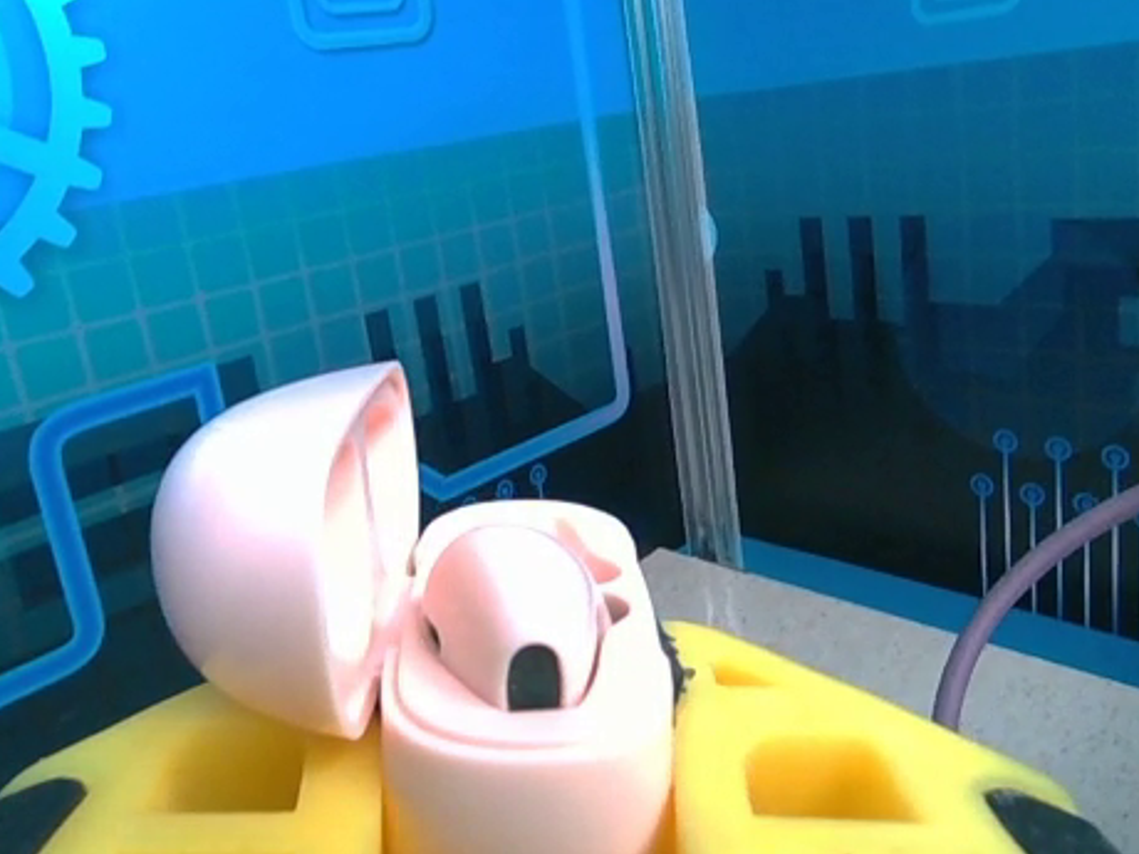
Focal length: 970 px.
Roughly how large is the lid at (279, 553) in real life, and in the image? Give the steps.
Real size ~ 2.7 cm
Edges: (250, 707), (313, 379)
Size in the image = sqrt((313 - 250)**2 + (707 - 379)**2) = 334 px
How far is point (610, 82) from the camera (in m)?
0.824
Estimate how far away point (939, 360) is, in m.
0.733
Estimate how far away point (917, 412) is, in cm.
75.8
